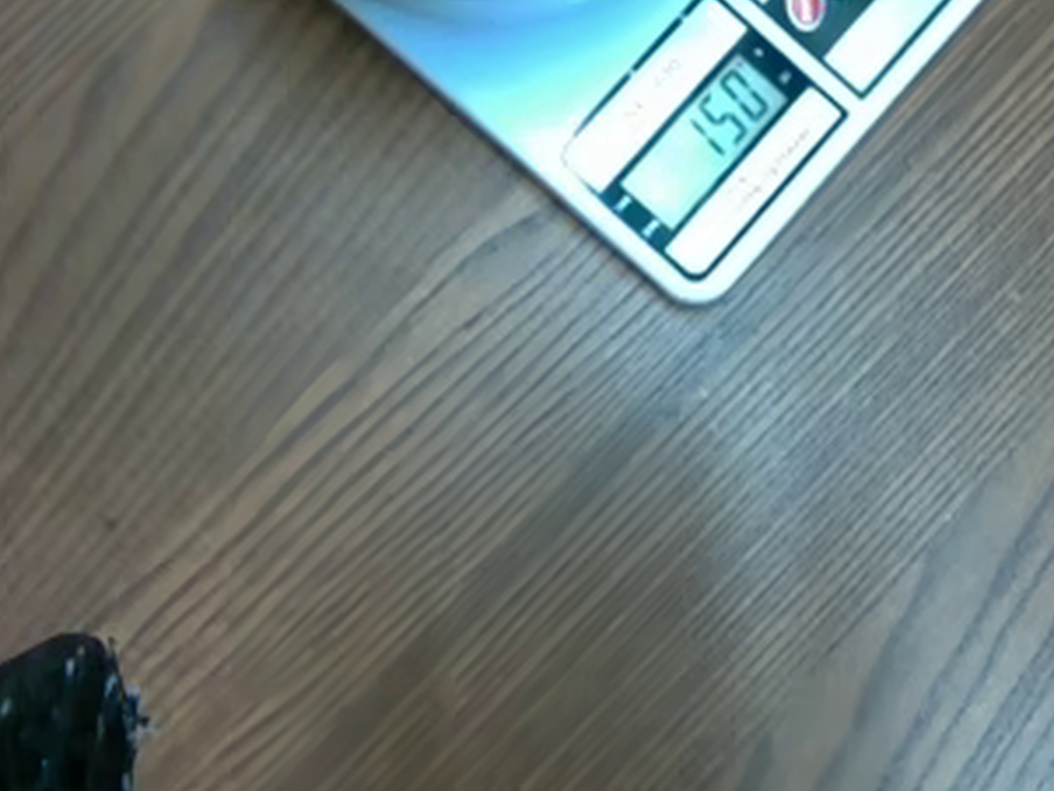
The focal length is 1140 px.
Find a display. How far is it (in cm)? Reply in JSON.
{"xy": [723, 120], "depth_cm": 32.9}
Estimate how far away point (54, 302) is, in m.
0.336
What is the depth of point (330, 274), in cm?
33.9
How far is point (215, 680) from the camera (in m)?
0.324
